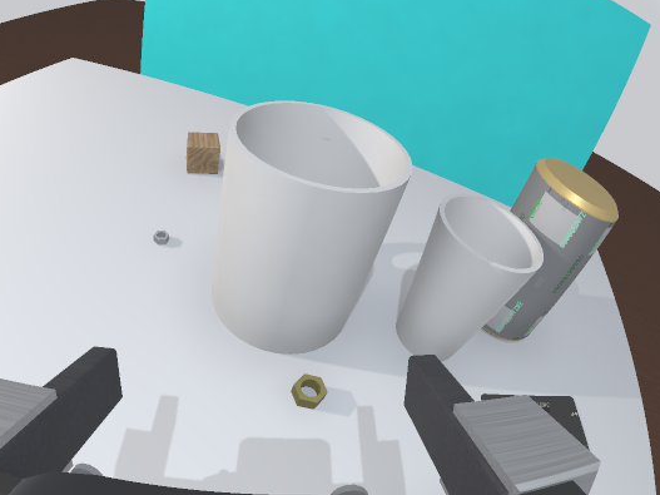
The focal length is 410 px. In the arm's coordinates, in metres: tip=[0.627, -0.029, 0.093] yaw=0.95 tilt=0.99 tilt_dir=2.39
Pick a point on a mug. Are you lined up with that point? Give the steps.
Mug: pixel (299, 226)
Going straight down, the gripper lands at: (235, 467)
Gap right in the image ≈ 0.012 m
Gap up in the image ≈ 0.071 m
Image right, in the arm's axes = (cos(yaw), sin(yaw)) = (cos(0.95), sin(0.95)) = (0.582, 0.813)
Image up, in the arm's axes = (-sin(yaw), cos(yaw)) = (-0.813, 0.582)
Move = gap right × image right + gap up × image up = 0.012 × (0.582, 0.813) + 0.071 × (-0.813, 0.582) = (-0.051, 0.051) m
Target = tip + move = (0.627, -0.029) + (-0.051, 0.051) = (0.576, 0.022) m
Distance to move = √((-0.051)² + 0.051²) = 0.072 m
Lined up (within 0.02 m)? 0.072 ≥ 0.02, so no
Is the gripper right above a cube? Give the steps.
Cube: pixel (203, 153)
Going straight down, the gripper lands at: (235, 467)
Gap right in the image ≈ -0.056 m
Gap up in the image ≈ 0.242 m
Image right, in the arm's axes = (cos(yaw), sin(yaw)) = (cos(0.95), sin(0.95)) = (0.582, 0.813)
Image up, in the arm's axes = (-sin(yaw), cos(yaw)) = (-0.813, 0.582)
Move = gap right × image right + gap up × image up = -0.056 × (0.582, 0.813) + 0.242 × (-0.813, 0.582) = (-0.229, 0.095) m
Target = tip + move = (0.627, -0.029) + (-0.229, 0.095) = (0.398, 0.066) m
Distance to move = √((-0.229)² + 0.095²) = 0.248 m
Lined up (within 0.02 m)? 0.248 ≥ 0.02, so no
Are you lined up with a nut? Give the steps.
Nut: pixel (313, 385)
Going straight down, the gripper lands at: (235, 467)
Gap right in the image ≈ 0.038 m
Gap up in the image ≈ 0.049 m
Image right, in the arm's axes = (cos(yaw), sin(yaw)) = (cos(0.95), sin(0.95)) = (0.582, 0.813)
Image up, in the arm's axes = (-sin(yaw), cos(yaw)) = (-0.813, 0.582)
Move = gap right × image right + gap up × image up = 0.038 × (0.582, 0.813) + 0.049 × (-0.813, 0.582) = (-0.018, 0.059) m
Target = tip + move = (0.627, -0.029) + (-0.018, 0.059) = (0.609, 0.030) m
Distance to move = √((-0.018)² + 0.059²) = 0.062 m
Lined up (within 0.02 m)? 0.062 ≥ 0.02, so no
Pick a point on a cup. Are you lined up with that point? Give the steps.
Cup: pixel (464, 276)
Going straight down, the gripper lands at: (235, 467)
Gap right in the image ≈ 0.099 m
Gap up in the image ≈ 0.073 m
Image right, in the arm's axes = (cos(yaw), sin(yaw)) = (cos(0.95), sin(0.95)) = (0.582, 0.813)
Image up, in the arm's axes = (-sin(yaw), cos(yaw)) = (-0.813, 0.582)
Move = gap right × image right + gap up × image up = 0.099 × (0.582, 0.813) + 0.073 × (-0.813, 0.582) = (-0.002, 0.123) m
Target = tip + move = (0.627, -0.029) + (-0.002, 0.123) = (0.625, 0.094) m
Distance to move = √((-0.002)² + 0.123²) = 0.123 m
Lined up (within 0.02 m)? 0.123 ≥ 0.02, so no
